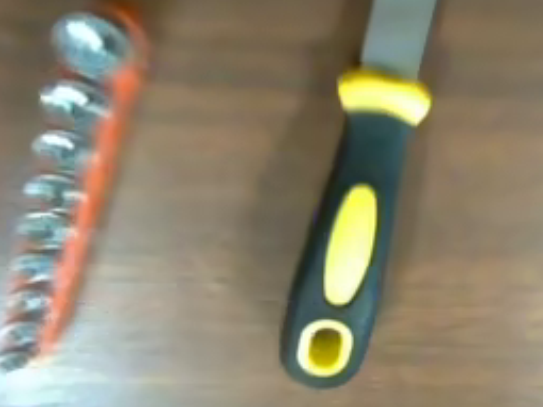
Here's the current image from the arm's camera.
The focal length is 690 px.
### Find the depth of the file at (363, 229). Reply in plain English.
Maybe 7.8 inches.

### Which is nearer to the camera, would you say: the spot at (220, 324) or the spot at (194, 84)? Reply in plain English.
The spot at (194, 84) is closer.

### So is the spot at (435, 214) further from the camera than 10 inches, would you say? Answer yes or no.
No

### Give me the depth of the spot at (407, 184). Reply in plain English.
8.3 inches.

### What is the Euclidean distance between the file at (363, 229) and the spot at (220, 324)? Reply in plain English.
Looks like 2.8 inches.

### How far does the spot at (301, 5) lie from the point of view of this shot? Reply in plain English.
7.6 inches, roughly.

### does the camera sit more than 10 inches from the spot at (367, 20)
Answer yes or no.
No

